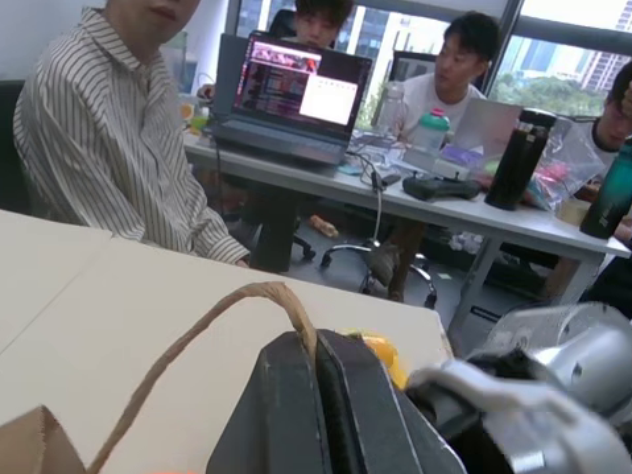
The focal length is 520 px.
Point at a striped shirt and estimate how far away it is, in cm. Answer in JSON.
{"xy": [96, 124], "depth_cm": 82.0}
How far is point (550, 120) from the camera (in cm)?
104.4
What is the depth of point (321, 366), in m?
0.08
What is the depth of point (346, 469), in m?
0.06
